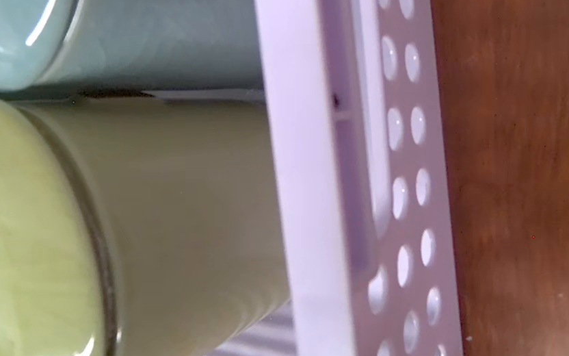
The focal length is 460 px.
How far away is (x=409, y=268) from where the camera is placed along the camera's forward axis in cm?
11.3

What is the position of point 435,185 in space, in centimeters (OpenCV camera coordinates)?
(4.2, 0.2, 12.0)

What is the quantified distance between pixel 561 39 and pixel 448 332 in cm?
7.8

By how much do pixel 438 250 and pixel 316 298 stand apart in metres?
0.063

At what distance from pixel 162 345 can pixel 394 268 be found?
0.197ft

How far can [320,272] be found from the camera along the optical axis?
0.230 feet

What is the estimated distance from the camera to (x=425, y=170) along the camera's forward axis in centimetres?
11.7

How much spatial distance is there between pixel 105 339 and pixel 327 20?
3.23 inches

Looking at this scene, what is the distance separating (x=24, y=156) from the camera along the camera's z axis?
115 millimetres

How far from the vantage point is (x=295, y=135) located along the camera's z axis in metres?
0.068

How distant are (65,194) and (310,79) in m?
0.070

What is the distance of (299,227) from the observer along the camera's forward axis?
0.070m

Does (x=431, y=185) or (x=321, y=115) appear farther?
(x=431, y=185)

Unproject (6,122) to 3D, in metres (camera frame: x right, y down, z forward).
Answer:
(-0.062, -0.012, 0.118)

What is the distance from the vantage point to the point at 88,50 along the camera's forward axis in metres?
0.109

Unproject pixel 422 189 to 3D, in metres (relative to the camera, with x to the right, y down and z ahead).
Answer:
(0.037, 0.003, 0.118)

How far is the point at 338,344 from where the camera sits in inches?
2.78

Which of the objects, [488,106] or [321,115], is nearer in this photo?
[321,115]

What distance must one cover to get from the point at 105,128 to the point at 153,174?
0.050ft

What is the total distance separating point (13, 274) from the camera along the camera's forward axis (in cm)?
11.8

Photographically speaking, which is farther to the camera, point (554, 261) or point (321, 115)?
point (554, 261)
